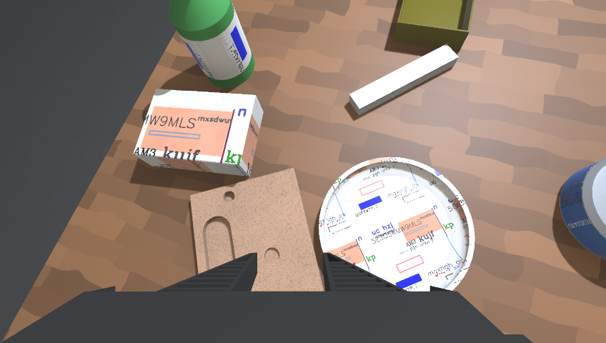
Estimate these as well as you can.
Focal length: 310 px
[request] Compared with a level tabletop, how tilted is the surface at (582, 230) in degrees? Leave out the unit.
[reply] 90
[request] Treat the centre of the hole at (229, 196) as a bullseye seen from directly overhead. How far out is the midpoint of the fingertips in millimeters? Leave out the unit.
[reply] 105
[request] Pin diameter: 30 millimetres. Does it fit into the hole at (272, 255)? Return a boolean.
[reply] False
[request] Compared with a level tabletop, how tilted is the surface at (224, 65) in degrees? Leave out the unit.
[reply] 90
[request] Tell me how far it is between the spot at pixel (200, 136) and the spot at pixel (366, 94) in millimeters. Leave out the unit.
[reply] 170
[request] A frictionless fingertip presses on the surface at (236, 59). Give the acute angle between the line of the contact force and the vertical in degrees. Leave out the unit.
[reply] 90
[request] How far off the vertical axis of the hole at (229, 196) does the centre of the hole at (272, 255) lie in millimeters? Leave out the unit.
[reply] 71
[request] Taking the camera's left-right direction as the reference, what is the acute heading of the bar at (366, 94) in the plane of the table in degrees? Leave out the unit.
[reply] 27
